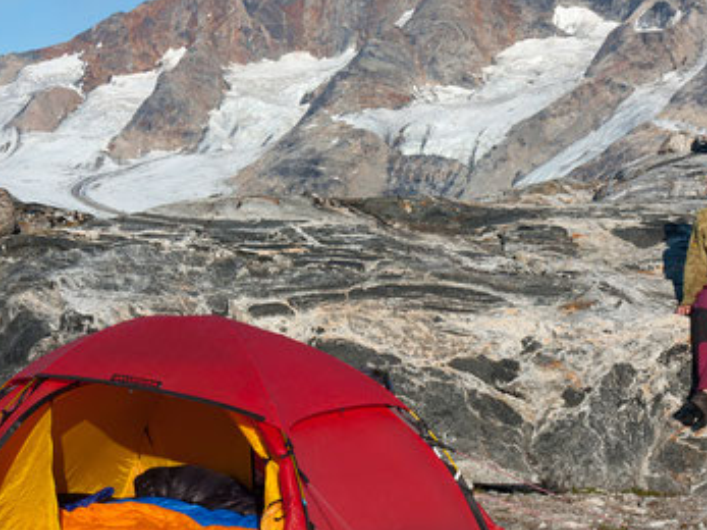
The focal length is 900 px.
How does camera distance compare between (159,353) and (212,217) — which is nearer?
(159,353)

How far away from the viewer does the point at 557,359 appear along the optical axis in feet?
34.7

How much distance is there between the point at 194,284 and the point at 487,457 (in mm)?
4498

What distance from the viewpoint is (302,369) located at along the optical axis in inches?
290

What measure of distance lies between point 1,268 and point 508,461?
7.33 meters

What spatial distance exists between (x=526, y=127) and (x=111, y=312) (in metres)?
70.6

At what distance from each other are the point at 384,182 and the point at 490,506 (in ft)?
223

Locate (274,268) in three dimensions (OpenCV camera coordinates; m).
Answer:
(-1.10, 0.04, 12.41)

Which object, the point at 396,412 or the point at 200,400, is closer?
the point at 200,400

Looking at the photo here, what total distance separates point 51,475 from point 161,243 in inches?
211

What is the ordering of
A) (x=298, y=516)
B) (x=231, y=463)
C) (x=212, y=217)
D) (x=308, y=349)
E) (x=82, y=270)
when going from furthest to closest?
(x=212, y=217), (x=82, y=270), (x=231, y=463), (x=308, y=349), (x=298, y=516)

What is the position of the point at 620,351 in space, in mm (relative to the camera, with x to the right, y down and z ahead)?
(3003, 976, 10365)

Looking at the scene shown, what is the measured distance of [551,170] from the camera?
6792 centimetres

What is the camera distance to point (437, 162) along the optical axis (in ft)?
257

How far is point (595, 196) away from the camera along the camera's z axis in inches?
911

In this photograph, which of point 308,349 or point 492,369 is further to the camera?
point 492,369

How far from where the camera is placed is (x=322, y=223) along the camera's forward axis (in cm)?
1399

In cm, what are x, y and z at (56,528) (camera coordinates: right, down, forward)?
(-257, 228, 768)

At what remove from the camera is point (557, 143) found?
76.5m

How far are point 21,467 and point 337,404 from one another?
289 cm

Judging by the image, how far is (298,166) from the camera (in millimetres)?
78341

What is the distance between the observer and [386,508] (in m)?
6.90

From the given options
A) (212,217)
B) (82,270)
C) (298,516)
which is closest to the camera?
(298,516)
